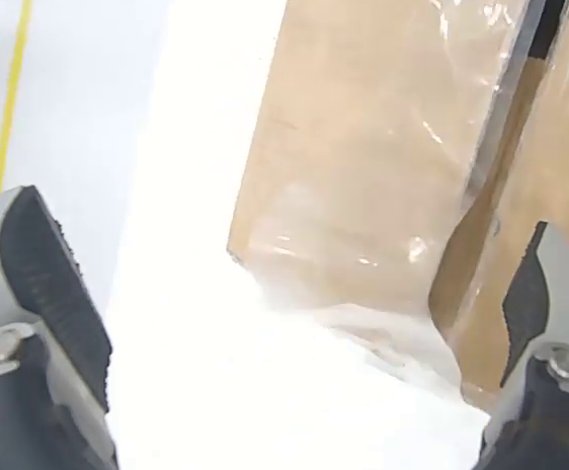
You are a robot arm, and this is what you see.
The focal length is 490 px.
How far would I have to move to get from the spot at [5, 281] to the spot at [158, 320] in a straight line (centimeters)? Roughly is fine. Spell it out. Answer: Forty-eight centimetres.
Say which is more distant from the camera: the spot at [158, 320] or the spot at [124, 75]. Answer: The spot at [124, 75].
Distance of the spot at [449, 17] from the lens (centimeters)? Roughly is fine. Spell it out. Answer: Eighteen centimetres.
Need to know the nearer one: the spot at [5, 281] or the spot at [174, 235]. Answer: The spot at [5, 281].
the depth at the spot at [459, 330] (centimeters)? Roughly is fine. Spell it out. Answer: Eighteen centimetres.
Determine whether the spot at [245, 125] is located at a distance greater than 90 centimetres from the camera. Answer yes or no. Answer: No.
In three-dimensional space, how far apart are the spot at [449, 17] and the spot at [174, 235] (centimeters)? Roughly is fine. Spell it out. Answer: Forty centimetres.
